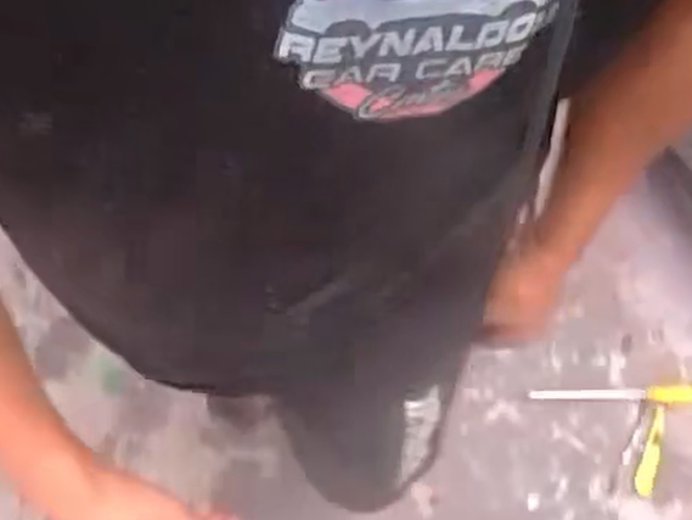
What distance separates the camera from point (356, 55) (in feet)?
0.875

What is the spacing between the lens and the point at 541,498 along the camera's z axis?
134.0cm

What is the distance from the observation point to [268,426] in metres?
1.336

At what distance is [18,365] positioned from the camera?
0.470m

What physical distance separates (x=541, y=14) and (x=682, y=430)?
1.215 metres

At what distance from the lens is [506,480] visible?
4.431 feet

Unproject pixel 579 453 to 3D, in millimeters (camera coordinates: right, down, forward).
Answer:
(354, 295, 1354)

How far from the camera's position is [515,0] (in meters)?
0.267

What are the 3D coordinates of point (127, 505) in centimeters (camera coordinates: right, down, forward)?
(-12.4, 13.9, 49.2)

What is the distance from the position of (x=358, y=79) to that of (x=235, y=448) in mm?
1099

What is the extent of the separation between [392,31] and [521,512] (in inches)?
46.79

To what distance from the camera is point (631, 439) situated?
135.4 cm

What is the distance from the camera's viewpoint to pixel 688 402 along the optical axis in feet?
4.487

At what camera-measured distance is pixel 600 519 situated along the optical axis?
132.6 centimetres

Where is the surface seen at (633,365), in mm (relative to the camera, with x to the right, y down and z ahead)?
(443, 165, 1390)
